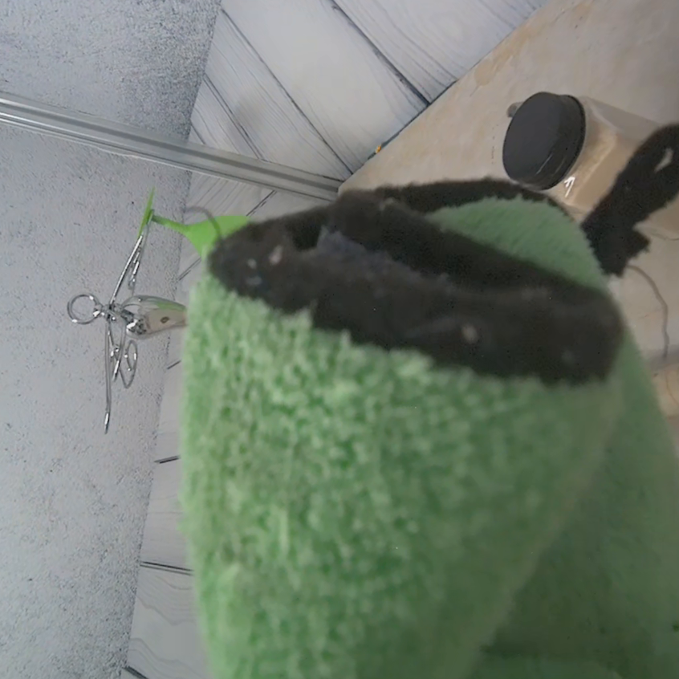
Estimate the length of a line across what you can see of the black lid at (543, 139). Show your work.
True size ≈ 3.8 cm
Opposite edges: (507, 130), (582, 149)
Apparent size = √((582 − 507)² + (149 − 130)²) = 77 px
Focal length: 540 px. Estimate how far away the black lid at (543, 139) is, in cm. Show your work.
Depth = focal length × true size / apparent size = 540 × 3.8 / 77 = 26.6 cm
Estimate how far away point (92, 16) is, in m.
0.558
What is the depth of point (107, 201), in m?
0.773
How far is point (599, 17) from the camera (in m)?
0.365
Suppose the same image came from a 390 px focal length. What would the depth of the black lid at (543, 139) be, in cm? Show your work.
Depth = focal length × true size / apparent size = 390 × 3.8 / 77 = 19.2 cm
